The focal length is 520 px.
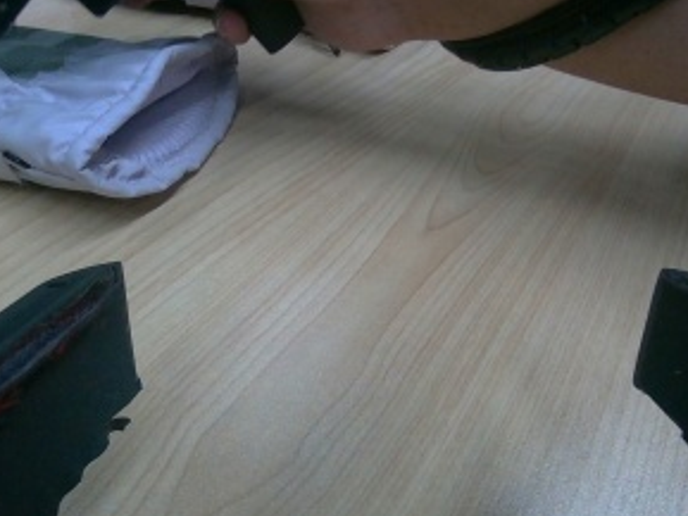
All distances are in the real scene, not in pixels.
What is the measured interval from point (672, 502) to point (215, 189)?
17.4cm

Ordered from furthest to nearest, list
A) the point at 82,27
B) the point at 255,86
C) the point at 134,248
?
the point at 82,27, the point at 255,86, the point at 134,248

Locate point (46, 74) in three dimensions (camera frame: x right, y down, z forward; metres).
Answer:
(-0.114, -0.070, 0.196)

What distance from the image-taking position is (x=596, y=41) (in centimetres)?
17.4

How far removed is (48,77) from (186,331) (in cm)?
12.1

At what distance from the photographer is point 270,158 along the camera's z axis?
0.220 m

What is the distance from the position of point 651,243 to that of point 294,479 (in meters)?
0.154

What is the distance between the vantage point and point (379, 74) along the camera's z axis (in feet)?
0.934

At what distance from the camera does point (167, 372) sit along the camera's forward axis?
0.140m

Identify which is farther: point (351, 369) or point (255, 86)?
point (255, 86)

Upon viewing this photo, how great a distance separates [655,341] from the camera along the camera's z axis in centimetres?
8.5

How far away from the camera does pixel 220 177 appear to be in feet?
0.682

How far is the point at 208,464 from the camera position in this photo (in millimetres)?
122

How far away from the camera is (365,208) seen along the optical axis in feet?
0.650

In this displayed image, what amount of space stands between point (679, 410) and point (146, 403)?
118mm

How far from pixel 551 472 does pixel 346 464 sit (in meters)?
0.050

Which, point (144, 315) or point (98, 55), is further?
point (98, 55)

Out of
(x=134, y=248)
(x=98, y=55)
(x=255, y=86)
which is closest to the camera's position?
(x=134, y=248)

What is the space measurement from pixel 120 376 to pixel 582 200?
18.7 centimetres

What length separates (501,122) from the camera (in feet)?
0.832

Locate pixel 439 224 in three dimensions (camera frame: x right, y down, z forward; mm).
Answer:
(35, -12, 193)

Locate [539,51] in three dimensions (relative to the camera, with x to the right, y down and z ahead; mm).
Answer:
(68, -72, 182)
